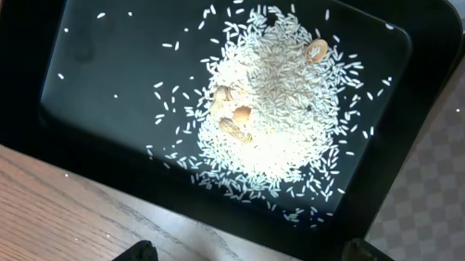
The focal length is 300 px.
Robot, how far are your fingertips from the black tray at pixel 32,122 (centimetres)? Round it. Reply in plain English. Straight-line range from the fingertips to the black tray at pixel 32,122: 22 centimetres.
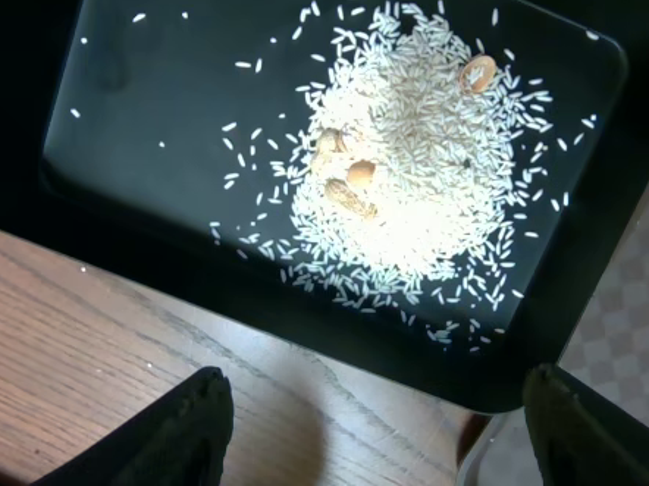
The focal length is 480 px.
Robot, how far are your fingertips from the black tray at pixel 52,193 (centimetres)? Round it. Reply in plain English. Straight-line range from the fingertips to the black tray at pixel 52,193: 21 centimetres.
